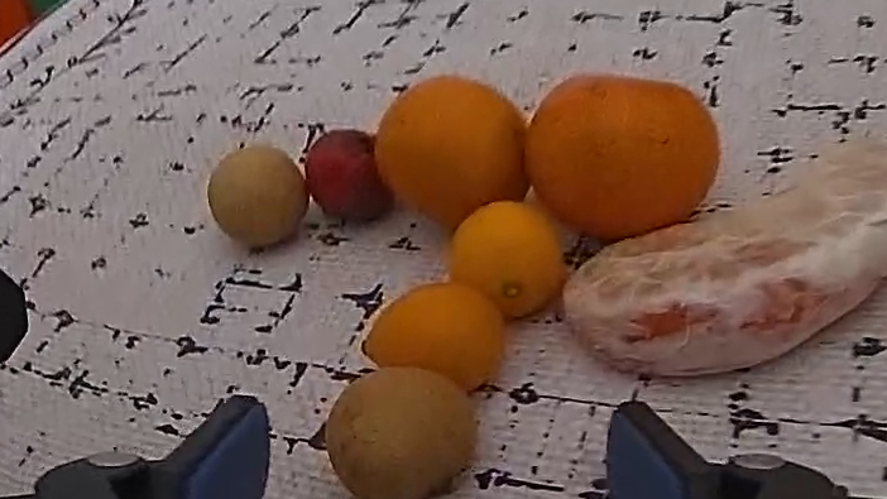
For the orange at pixel <622, 152> to come early in a sideways sweep across the picture, which side should the sweep start on, right or left?
right
Moving the orange at pixel <622, 152> the greatest distance sideways to touch a side border, which border, right or left, would it touch?
left
